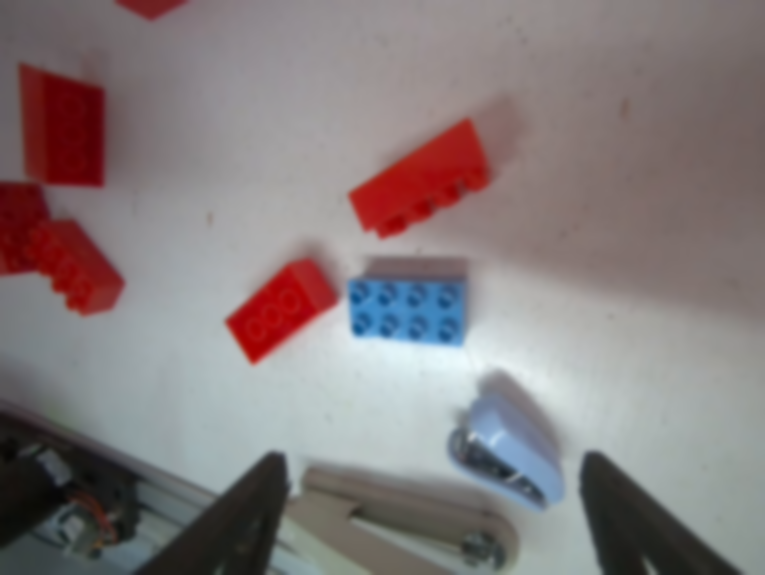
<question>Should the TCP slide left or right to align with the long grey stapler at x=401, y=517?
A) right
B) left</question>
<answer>B)</answer>
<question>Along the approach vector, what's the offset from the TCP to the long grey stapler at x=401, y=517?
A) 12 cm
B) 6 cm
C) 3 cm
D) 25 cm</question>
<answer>B)</answer>
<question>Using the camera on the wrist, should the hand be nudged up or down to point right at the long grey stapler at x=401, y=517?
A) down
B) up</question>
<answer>A)</answer>
